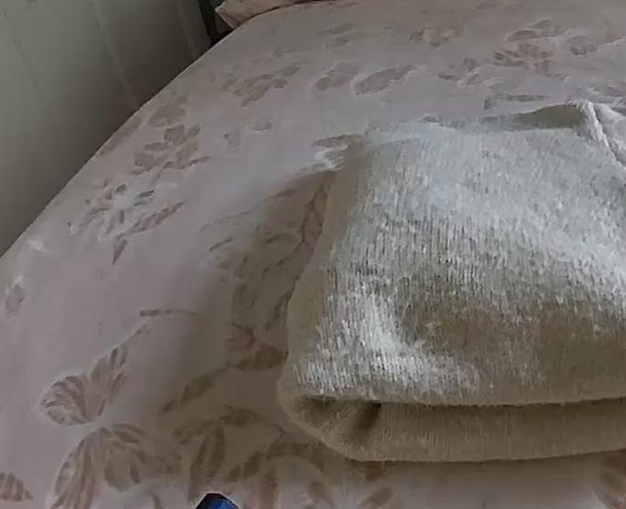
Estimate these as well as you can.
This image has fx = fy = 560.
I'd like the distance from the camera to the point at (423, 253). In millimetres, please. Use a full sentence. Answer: The camera is separated from the point at (423, 253) by 236 millimetres.
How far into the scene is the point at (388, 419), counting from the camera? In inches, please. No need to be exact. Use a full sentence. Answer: The point at (388, 419) has a depth from the camera of 9 inches.
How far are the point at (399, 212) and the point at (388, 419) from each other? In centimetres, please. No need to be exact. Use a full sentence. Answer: The distance separating the point at (399, 212) and the point at (388, 419) is roughly 9 centimetres.
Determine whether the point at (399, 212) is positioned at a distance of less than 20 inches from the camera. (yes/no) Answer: yes
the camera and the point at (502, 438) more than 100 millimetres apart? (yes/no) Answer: yes
